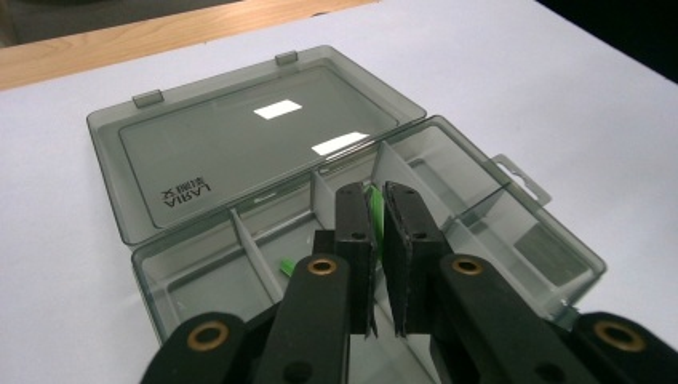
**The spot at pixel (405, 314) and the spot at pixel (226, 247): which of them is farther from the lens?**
the spot at pixel (226, 247)

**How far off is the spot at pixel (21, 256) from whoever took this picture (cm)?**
18.9 cm

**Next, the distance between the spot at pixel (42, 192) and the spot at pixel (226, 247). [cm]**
12.2 cm

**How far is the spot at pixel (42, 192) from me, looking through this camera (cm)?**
21.2 cm

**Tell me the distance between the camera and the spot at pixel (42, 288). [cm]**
18.1 cm

